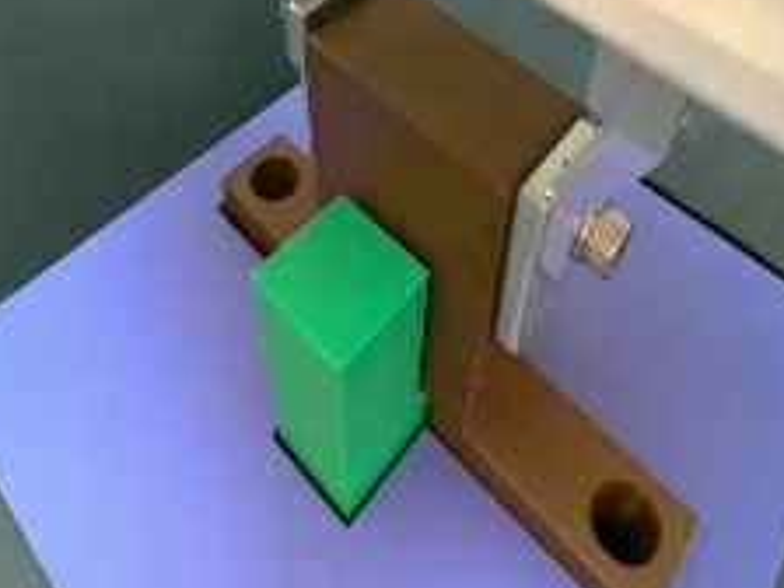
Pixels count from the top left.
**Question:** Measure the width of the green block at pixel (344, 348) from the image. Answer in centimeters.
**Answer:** about 4.2 centimeters

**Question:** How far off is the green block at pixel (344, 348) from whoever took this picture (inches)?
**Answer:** about 4.7 inches

